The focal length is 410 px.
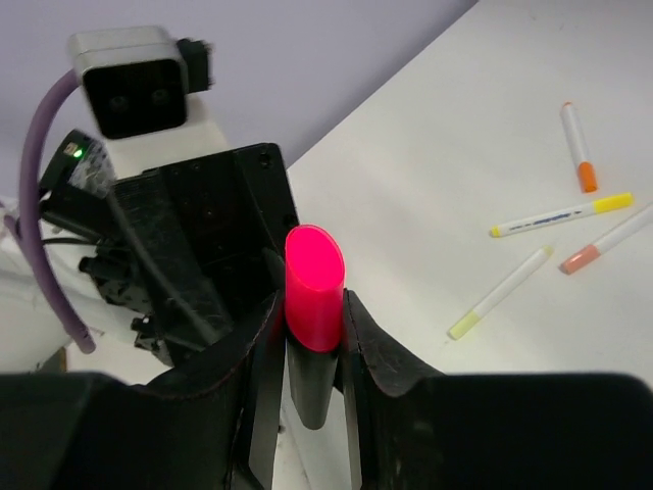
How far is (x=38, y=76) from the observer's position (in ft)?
1.658

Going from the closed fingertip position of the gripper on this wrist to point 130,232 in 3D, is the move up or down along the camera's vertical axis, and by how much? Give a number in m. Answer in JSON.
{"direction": "up", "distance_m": 0.026}

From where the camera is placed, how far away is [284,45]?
602mm

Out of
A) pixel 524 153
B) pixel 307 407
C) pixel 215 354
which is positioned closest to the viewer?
pixel 215 354

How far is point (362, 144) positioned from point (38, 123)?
0.482 meters

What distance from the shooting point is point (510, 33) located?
1.844 ft

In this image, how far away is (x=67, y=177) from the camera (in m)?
0.229

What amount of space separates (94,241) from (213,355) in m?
0.222

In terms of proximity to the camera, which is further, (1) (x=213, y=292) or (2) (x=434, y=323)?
(2) (x=434, y=323)

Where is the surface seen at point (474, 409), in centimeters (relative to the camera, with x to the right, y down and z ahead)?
(1.2, 1.3, 3.2)

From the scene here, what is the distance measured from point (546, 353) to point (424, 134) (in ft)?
1.073

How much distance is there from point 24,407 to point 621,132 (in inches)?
19.70

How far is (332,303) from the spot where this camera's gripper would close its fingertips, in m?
0.031

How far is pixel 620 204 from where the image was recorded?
1.178ft

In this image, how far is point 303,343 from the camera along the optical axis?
12.9 cm

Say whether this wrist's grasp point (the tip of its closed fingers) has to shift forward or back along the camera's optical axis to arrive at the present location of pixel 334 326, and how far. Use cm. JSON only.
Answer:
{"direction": "back", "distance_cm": 2.4}

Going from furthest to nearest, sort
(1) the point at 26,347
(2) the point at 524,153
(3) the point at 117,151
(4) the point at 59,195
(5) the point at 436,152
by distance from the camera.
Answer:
(1) the point at 26,347 > (5) the point at 436,152 > (2) the point at 524,153 > (4) the point at 59,195 > (3) the point at 117,151

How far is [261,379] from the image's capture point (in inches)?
3.61

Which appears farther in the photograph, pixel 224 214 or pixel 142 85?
pixel 224 214

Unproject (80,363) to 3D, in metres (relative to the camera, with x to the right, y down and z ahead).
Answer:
(-0.443, 0.207, 0.713)

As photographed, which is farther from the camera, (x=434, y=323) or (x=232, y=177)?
(x=434, y=323)

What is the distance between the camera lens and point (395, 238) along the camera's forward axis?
1.581 ft

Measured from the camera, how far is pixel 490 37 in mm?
581

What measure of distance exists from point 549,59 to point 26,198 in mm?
563

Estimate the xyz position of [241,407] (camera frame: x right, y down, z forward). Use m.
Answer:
(-0.016, 0.029, 0.074)

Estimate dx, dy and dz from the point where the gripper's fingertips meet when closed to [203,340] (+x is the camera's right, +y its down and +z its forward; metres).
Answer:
(-0.046, 0.019, 0.016)

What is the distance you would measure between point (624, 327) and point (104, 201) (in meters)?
0.384
